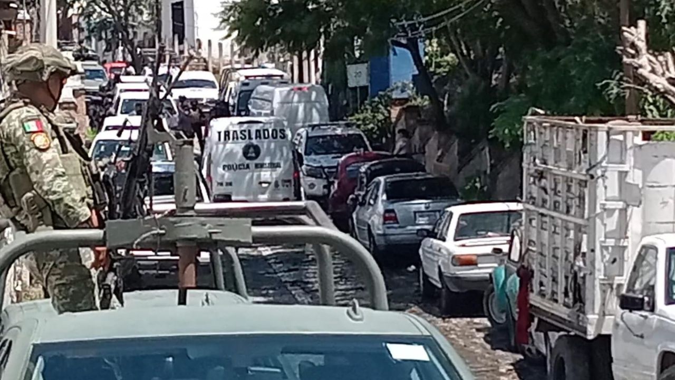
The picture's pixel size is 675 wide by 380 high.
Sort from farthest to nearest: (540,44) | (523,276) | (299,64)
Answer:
(299,64) > (540,44) > (523,276)

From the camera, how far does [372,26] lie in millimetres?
23062

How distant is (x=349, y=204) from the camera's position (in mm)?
27641

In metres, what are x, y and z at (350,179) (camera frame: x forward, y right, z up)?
(28.73, 0.26, 0.20)

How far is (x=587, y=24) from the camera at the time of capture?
20.1 meters

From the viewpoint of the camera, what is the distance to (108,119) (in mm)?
30625

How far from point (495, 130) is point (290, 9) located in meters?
6.02

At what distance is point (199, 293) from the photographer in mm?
5852

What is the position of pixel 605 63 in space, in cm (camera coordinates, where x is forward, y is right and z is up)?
(1861, 337, 159)

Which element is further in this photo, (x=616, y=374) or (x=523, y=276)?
(x=523, y=276)

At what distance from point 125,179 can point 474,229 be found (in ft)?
33.1

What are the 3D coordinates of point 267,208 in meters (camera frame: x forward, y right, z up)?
(6.34, -0.30, -0.08)

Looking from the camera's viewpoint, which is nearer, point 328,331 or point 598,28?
point 328,331

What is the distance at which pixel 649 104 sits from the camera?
17953 millimetres

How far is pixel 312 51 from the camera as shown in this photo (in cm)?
2658

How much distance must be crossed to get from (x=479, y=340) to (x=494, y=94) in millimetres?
12176

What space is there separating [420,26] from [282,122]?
430 cm

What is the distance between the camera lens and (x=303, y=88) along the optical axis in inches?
1499

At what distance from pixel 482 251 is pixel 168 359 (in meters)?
14.1

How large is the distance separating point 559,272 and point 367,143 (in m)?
20.1

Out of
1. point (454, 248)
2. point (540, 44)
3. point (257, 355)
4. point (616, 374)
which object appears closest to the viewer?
point (257, 355)

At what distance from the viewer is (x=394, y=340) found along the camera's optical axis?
4.35 m

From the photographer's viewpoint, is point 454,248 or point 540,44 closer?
point 454,248
